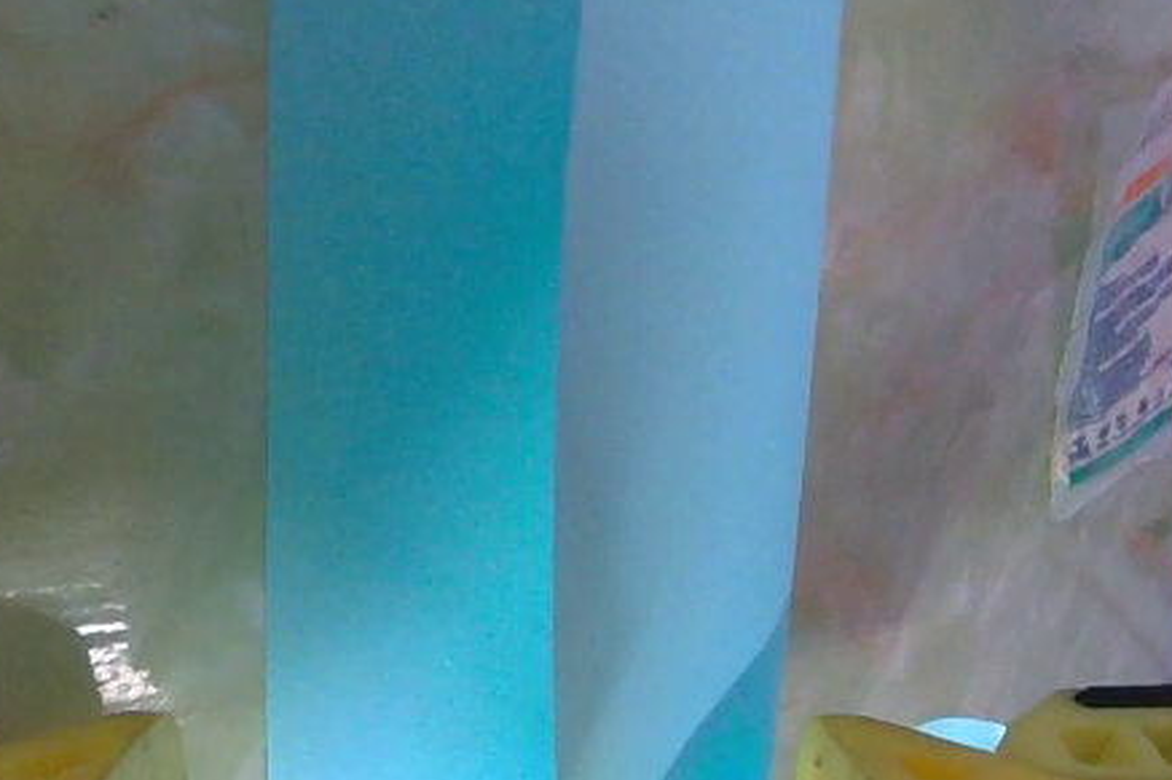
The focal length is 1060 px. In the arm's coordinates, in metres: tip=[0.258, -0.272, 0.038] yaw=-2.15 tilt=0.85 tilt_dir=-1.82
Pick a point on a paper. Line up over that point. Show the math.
Paper: pixel (465, 446)
Spot straight below the gripper: (387, 647)
Error right in the image ≈ 0.006 m
Error up in the image ≈ 0.020 m
Image right, in the arm's axes = (cos(yaw), sin(yaw)) = (cos(-2.15), sin(-2.15)) = (-0.547, -0.837)
Image up, in the arm's axes = (-sin(yaw), cos(yaw)) = (0.837, -0.547)
Move = error right · image right + error up · image up = 0.006 · (-0.547, -0.837) + 0.020 · (0.837, -0.547) = (0.013, -0.016) m
New position = tip + move = (0.258, -0.272) + (0.013, -0.016) = (0.271, -0.288) m
Distance to move = √(0.013² + (-0.016)²) = 0.021 m
Lined up before the move (within 0.02 m)? 0.021 ≥ 0.02, so no
